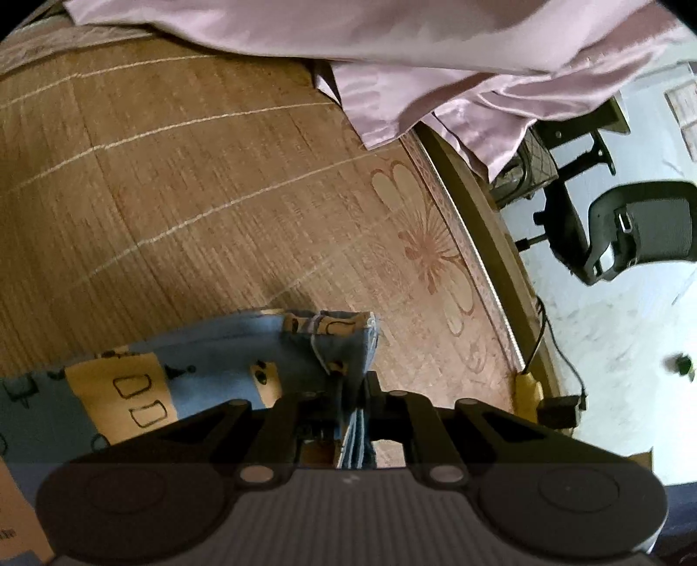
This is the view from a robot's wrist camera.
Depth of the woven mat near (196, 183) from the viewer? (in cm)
Around 16.1 centimeters
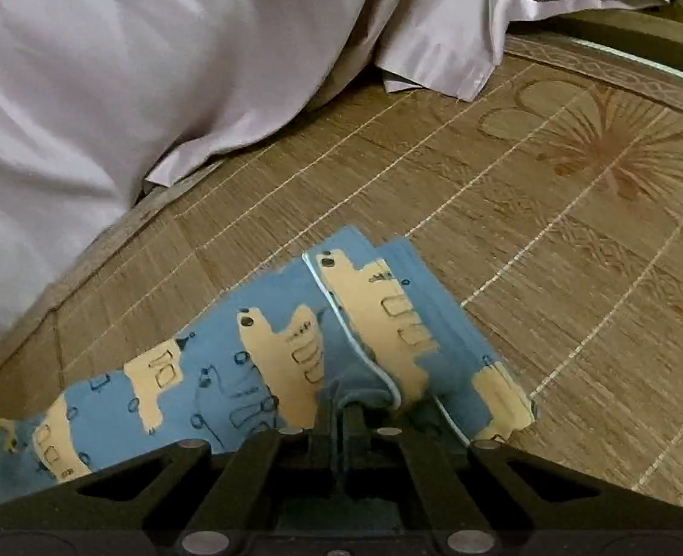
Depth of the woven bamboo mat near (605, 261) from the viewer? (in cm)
Around 19.8 centimeters
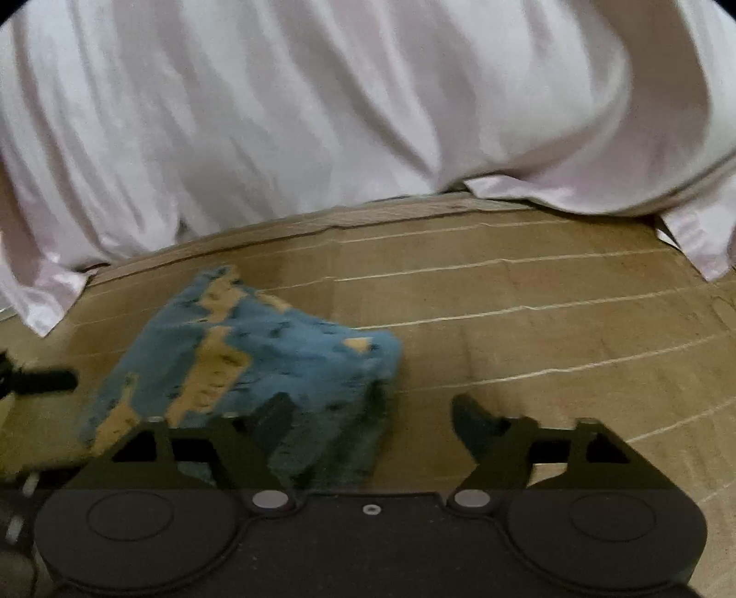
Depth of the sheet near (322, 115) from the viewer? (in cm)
Around 35.2 centimeters
